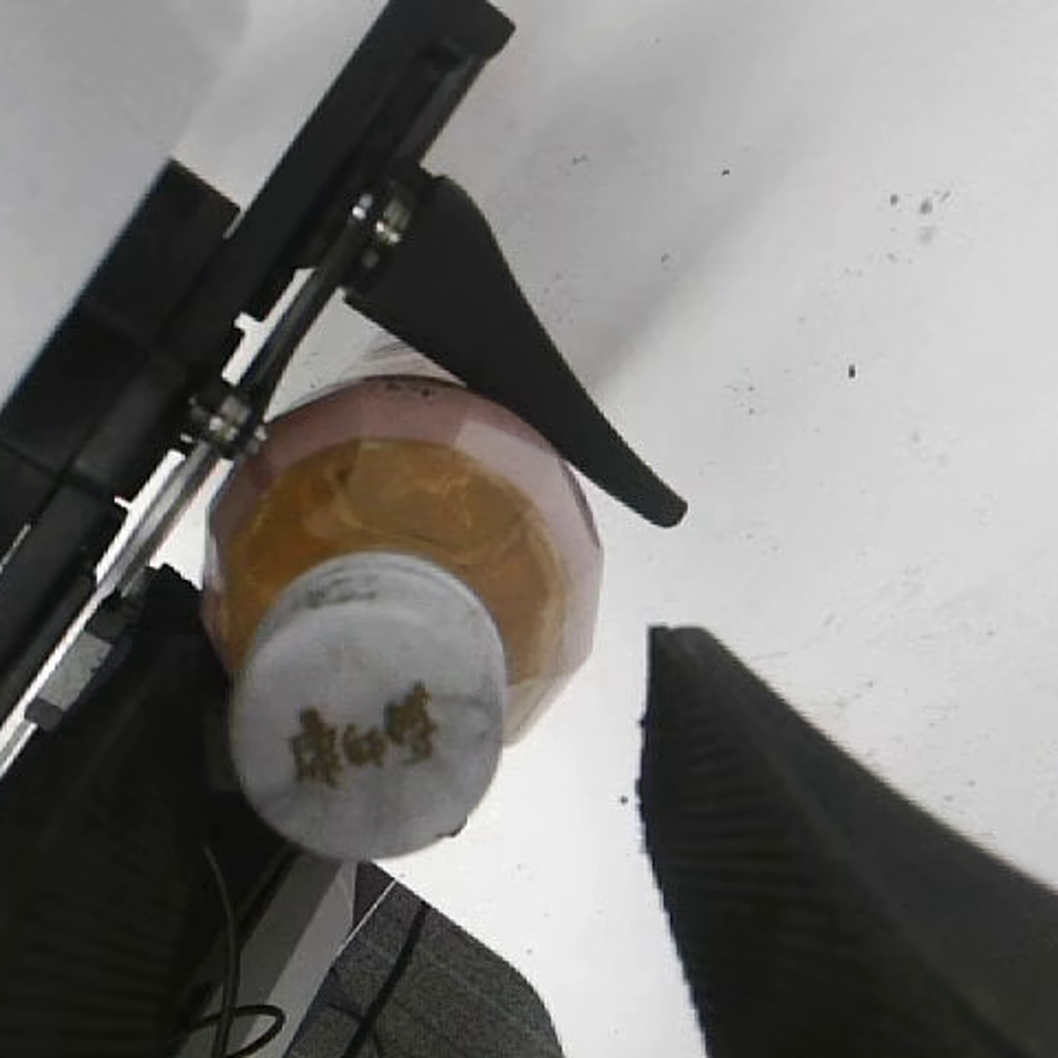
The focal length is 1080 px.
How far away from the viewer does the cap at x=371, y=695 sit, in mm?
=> ~116mm.
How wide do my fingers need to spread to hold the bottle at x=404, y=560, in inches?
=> ~2.3in.
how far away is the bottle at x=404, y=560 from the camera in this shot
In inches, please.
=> ~5.1in.
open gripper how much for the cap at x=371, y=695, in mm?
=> ~30mm.
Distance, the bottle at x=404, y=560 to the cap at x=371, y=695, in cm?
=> ~2.0cm.
